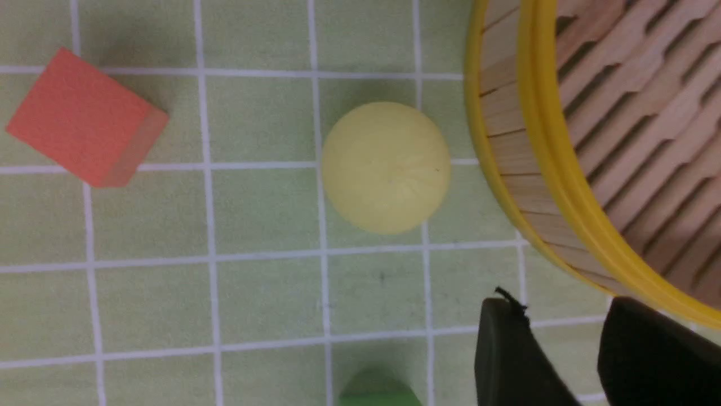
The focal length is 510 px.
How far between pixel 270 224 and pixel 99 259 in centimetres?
7.0

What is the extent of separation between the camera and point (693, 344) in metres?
0.098

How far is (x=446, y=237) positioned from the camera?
0.780 feet

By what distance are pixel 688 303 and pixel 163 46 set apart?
22.6 cm

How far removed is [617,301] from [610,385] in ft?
0.060

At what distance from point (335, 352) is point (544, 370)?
153 millimetres

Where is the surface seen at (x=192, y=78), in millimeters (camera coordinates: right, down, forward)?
(-72, -55, 215)

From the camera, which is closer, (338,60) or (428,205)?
(428,205)

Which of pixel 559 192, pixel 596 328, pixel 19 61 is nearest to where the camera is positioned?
pixel 559 192

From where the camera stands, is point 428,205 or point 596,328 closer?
point 428,205

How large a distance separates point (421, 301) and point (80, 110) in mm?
157

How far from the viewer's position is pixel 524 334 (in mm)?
97

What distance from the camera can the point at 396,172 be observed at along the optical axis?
196mm

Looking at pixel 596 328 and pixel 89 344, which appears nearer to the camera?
pixel 89 344

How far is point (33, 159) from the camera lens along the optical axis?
0.204 meters

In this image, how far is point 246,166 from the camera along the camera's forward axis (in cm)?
22.0

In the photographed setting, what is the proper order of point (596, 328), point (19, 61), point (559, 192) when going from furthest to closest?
1. point (596, 328)
2. point (19, 61)
3. point (559, 192)

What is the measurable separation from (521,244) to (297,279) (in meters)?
0.108

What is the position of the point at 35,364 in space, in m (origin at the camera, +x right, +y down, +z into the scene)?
(-0.133, 0.063, 0.207)

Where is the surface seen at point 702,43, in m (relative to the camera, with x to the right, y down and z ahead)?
(0.154, -0.076, 0.232)

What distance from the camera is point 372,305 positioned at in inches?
9.11

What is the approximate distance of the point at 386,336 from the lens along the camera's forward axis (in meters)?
0.233

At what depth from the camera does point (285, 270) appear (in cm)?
22.4
